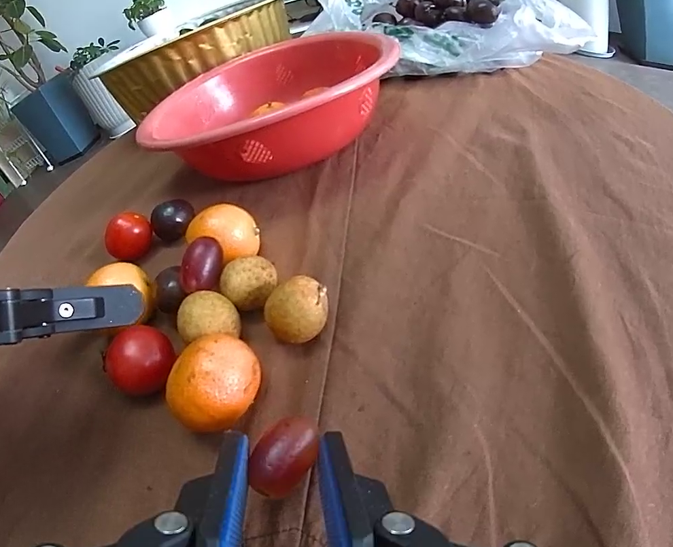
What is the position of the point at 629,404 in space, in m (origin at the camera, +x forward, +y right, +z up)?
(0.117, 0.107, -0.041)

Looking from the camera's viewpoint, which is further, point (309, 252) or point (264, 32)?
point (264, 32)

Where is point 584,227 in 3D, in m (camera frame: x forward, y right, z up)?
(0.183, 0.125, 0.028)

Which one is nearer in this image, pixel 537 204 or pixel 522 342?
pixel 522 342

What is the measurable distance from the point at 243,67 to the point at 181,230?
18.8 cm

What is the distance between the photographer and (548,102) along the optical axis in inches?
11.12

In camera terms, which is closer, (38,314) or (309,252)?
(38,314)

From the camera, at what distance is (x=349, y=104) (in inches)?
9.14

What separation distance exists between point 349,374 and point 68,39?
8.722 feet

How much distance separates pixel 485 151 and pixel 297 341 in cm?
17.3

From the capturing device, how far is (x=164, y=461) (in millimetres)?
144

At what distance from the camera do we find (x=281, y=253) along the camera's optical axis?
21.7cm

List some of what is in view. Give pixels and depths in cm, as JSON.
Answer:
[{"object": "red grape", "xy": [284, 456], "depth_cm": 11.6}]

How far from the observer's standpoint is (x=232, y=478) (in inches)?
3.36

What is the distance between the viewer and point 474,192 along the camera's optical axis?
0.22 m

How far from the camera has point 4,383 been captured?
202mm

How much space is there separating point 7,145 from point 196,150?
2992 mm

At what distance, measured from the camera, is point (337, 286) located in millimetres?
190
